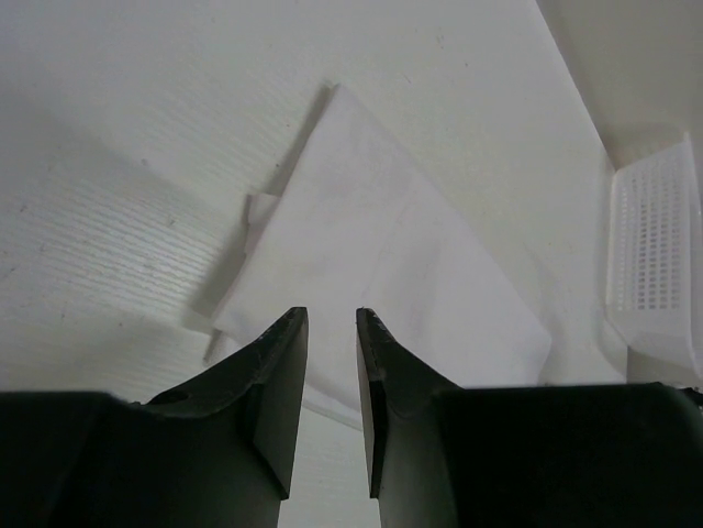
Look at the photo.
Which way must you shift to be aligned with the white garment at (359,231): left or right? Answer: right
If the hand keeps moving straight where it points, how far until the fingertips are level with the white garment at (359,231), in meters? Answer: 0.103 m
